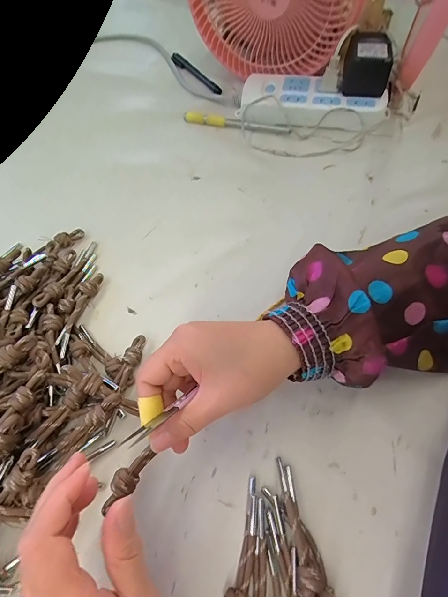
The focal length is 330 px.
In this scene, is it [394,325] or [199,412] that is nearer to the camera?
[199,412]

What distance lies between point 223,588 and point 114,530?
107mm

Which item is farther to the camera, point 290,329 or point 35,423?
point 35,423

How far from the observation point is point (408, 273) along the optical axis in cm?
23.6

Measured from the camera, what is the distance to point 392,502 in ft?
0.773

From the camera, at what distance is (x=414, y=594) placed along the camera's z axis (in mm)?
212

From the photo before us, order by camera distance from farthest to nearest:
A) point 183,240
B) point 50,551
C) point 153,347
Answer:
point 183,240 → point 153,347 → point 50,551

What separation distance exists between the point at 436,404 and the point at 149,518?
0.237 metres

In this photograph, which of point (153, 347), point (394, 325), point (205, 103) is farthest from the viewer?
point (205, 103)

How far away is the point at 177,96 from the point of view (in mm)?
519

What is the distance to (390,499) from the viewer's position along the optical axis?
0.237 metres

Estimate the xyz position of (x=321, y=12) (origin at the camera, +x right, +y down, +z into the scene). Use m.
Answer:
(0.118, -0.345, 0.398)

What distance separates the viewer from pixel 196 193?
15.57 inches

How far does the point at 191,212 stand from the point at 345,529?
0.325 m

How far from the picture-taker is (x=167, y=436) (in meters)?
0.207

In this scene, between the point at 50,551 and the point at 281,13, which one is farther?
the point at 281,13

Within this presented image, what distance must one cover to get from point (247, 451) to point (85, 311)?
0.204m

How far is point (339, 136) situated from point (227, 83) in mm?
204

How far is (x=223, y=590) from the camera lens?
221 millimetres

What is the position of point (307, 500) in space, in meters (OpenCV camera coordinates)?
(0.062, 0.149, 0.244)

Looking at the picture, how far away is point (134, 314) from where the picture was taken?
324 millimetres

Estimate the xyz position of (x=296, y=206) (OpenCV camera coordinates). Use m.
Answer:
(0.085, -0.108, 0.387)

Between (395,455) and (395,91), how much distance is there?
457 millimetres
